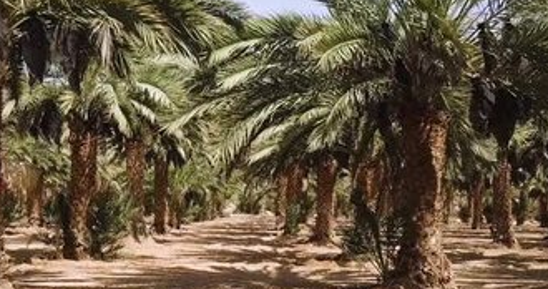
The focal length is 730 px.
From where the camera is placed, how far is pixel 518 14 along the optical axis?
11038 millimetres

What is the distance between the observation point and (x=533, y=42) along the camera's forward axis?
996 cm

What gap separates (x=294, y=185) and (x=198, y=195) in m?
21.7

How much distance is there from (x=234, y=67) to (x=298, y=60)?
107cm

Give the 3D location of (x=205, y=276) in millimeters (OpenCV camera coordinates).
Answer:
(-1366, 2609, 14342)

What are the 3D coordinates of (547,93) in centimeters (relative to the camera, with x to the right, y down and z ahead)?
(384, -70, 1067)

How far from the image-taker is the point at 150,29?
9.68 metres

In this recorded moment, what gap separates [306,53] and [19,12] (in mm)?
4193

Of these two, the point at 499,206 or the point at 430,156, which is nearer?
the point at 430,156

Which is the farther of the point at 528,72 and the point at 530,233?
the point at 530,233

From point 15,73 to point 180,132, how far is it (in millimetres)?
11059

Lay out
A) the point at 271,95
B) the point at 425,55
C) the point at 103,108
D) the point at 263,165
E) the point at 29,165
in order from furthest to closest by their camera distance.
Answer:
the point at 29,165, the point at 263,165, the point at 103,108, the point at 271,95, the point at 425,55

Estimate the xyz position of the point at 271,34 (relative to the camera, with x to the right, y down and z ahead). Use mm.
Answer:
(-48, -1649, 11145)

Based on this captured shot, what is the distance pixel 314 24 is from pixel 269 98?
2332mm

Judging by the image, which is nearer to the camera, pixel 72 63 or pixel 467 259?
pixel 72 63

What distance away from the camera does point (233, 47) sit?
1099cm

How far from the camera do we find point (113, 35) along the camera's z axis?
9518 millimetres

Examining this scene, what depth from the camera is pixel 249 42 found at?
438 inches

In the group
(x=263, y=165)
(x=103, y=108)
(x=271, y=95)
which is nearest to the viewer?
(x=271, y=95)

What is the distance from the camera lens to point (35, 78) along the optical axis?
34.8 ft

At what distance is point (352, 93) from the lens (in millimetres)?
11548

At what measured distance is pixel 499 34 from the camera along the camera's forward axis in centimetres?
1090

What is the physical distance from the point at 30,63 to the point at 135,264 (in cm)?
715
